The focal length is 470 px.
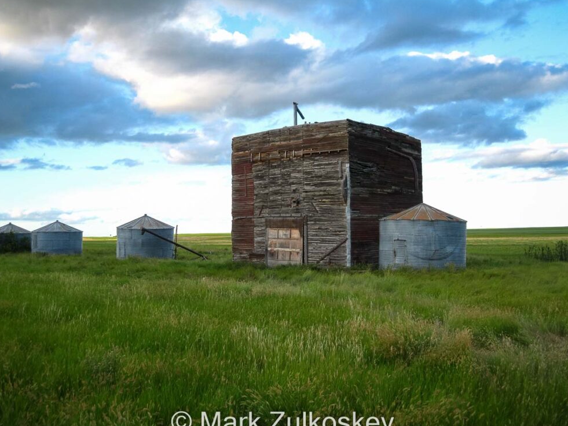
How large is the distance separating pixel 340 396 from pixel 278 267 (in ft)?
63.2

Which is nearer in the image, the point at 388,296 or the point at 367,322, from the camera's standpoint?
the point at 367,322

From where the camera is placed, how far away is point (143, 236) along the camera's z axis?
110 ft

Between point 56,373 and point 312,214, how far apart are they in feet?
62.4

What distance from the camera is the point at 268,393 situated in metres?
4.58

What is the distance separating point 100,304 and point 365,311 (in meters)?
5.79

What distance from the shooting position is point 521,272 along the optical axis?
1972 centimetres

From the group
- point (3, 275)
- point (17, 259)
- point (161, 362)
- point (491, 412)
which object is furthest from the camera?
point (17, 259)

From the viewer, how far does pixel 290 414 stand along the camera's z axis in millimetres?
4389

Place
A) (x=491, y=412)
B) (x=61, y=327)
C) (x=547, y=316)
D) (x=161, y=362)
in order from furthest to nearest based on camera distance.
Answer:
(x=547, y=316) > (x=61, y=327) > (x=161, y=362) > (x=491, y=412)

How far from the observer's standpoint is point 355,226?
22.9 m

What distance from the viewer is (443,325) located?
8767mm

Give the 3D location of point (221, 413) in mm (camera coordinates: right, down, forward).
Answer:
(-587, 1884, 4402)

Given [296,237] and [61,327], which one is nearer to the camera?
[61,327]

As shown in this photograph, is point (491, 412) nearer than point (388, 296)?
Yes

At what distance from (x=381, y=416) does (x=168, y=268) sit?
1972 centimetres

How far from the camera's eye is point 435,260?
22537 mm

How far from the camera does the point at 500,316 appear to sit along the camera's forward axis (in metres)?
9.37

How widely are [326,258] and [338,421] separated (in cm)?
1913

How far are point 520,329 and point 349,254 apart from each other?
551 inches

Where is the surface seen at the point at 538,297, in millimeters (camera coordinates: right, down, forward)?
(6815, 2274, 12614)

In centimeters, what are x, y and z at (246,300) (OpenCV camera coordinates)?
(-89, 209, 1125)

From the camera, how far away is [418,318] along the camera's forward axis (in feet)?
29.5
